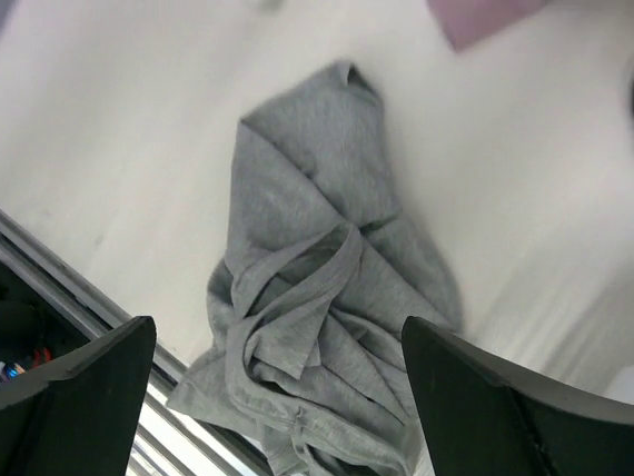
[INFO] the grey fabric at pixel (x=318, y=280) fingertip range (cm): 15.0
